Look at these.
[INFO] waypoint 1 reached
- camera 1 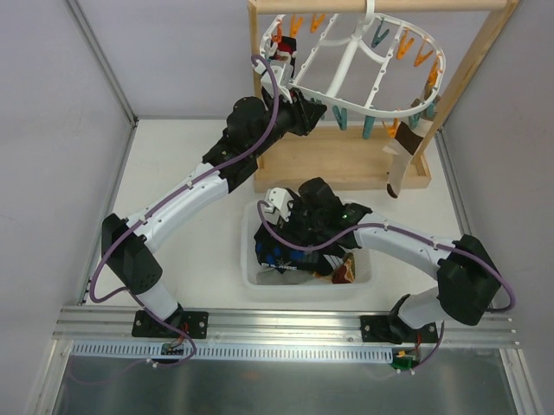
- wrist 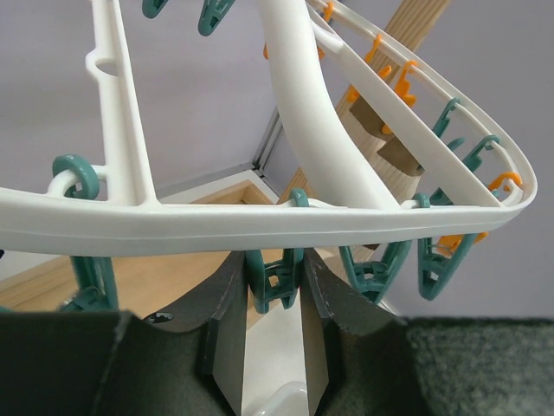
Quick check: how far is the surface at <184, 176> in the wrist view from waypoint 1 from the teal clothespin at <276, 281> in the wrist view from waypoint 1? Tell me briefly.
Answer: It comes to 64.1 cm.
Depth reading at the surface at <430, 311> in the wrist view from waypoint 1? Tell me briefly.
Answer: Around 71.5 cm.
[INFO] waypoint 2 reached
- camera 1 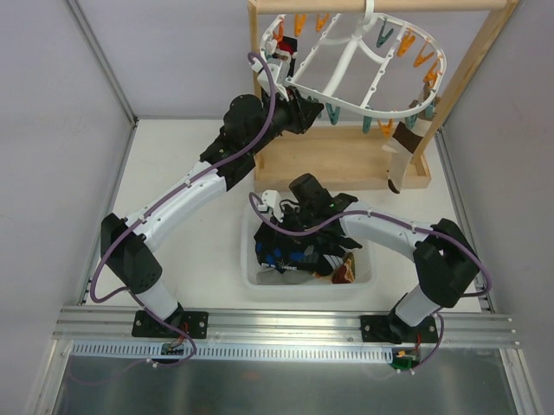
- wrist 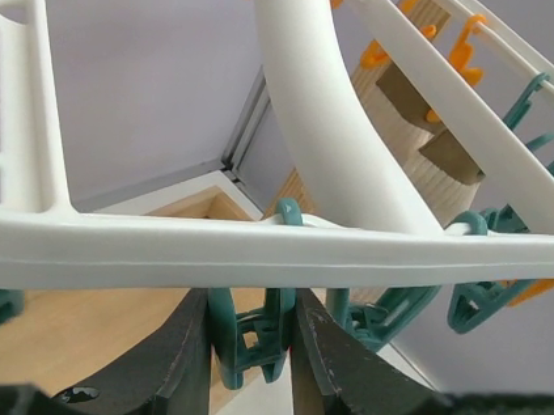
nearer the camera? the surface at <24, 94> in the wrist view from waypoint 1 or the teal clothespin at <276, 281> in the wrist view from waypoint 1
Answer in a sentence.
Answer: It looks like the teal clothespin at <276, 281> in the wrist view from waypoint 1 is nearer.
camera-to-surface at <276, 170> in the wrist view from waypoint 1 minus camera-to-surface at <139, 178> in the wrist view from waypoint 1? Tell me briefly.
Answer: About 79.4 cm further away.
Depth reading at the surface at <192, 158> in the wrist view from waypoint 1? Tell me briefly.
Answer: 70.8 cm or so.
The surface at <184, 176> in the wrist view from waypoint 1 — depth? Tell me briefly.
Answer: I'd estimate 73.2 cm.
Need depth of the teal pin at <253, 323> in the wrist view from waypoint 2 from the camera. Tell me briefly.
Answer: Looks like 12.9 cm.
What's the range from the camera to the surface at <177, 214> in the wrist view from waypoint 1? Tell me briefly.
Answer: Somewhere near 8.3 cm.
